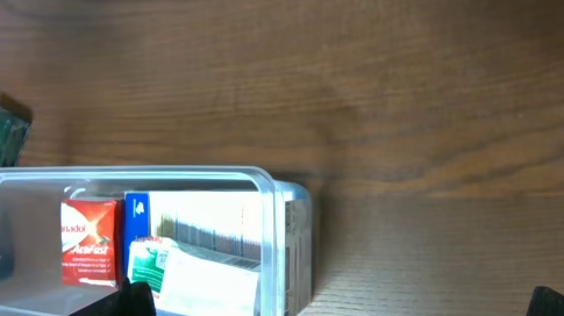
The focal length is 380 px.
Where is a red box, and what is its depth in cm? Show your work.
Location: (91, 217)
Edges: (91, 199), (92, 283)
Size in pixels = sqrt((92 - 91)^2 + (283 - 199)^2) = 84 px
True size ≈ 7.4 cm
Depth = focal length * true size / size in pixels = 380 * 7.4 / 84 = 33.5 cm
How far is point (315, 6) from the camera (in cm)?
33.3
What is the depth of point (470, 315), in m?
0.29
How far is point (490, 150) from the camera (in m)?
0.29
